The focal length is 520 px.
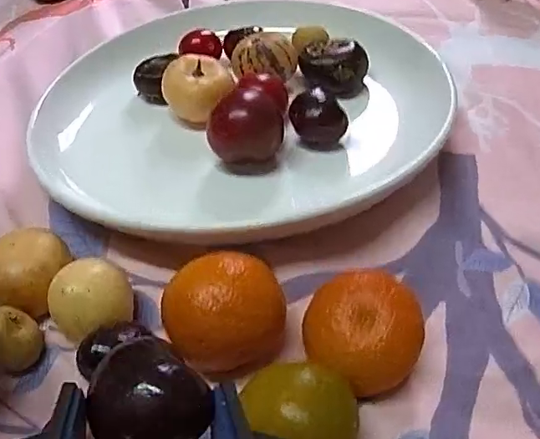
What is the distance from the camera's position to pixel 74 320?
192 millimetres

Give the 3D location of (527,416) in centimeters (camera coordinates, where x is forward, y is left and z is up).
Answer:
(16.7, -10.1, -6.9)

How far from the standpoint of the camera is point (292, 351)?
0.658ft

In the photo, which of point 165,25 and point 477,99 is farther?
point 165,25

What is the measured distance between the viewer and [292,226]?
0.719ft

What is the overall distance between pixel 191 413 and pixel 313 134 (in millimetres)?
198

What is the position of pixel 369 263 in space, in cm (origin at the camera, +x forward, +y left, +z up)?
(22.9, -4.6, -1.9)

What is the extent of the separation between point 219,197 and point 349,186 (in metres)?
0.067

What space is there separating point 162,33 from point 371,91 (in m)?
0.168

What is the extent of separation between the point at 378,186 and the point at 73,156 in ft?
0.598

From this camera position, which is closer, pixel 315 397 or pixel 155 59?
pixel 315 397

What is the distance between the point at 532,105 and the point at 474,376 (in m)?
0.207

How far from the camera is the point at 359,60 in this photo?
0.314m

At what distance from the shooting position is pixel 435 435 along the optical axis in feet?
0.553

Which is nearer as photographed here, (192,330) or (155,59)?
(192,330)

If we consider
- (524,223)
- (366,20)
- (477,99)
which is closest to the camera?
(524,223)

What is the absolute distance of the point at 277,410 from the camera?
152 mm

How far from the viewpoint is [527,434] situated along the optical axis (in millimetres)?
162

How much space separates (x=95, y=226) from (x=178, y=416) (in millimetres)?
177

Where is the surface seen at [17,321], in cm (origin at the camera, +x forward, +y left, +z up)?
(19.3, 10.5, -4.2)

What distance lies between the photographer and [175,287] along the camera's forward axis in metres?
0.184

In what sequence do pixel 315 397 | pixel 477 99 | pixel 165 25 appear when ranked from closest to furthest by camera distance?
pixel 315 397 < pixel 477 99 < pixel 165 25

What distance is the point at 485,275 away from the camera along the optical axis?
217 millimetres
